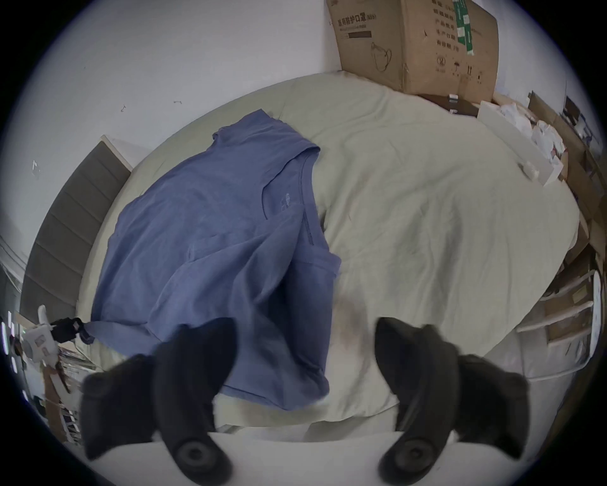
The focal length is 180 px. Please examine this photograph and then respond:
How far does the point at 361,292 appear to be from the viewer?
155 millimetres

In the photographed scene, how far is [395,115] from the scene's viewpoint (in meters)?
0.292

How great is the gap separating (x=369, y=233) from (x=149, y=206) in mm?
514

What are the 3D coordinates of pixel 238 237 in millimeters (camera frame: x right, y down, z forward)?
(-80, -7, 213)

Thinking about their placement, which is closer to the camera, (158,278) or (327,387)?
(327,387)

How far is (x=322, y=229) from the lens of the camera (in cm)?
19.5

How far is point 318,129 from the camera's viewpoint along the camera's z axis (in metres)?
0.304

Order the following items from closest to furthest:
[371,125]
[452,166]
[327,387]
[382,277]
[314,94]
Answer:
1. [327,387]
2. [382,277]
3. [452,166]
4. [371,125]
5. [314,94]

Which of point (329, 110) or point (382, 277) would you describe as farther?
point (329, 110)

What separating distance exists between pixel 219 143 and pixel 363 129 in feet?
1.098

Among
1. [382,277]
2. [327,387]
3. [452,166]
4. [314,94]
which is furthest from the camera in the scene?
[314,94]

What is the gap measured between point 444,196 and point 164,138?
4.394ft

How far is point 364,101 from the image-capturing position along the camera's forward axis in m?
0.350

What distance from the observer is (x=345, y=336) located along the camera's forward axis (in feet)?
0.459

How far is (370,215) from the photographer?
19.0cm

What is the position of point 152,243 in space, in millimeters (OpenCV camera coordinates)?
(-294, 0, 269)

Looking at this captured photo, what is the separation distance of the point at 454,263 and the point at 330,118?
354 millimetres

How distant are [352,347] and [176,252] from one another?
272mm

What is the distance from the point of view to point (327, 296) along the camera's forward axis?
0.152m

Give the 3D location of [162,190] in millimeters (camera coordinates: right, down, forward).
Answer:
(-373, -141, 367)

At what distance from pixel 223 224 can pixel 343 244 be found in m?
0.165

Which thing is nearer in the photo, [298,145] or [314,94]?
[298,145]

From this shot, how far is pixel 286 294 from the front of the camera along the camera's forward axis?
169 mm
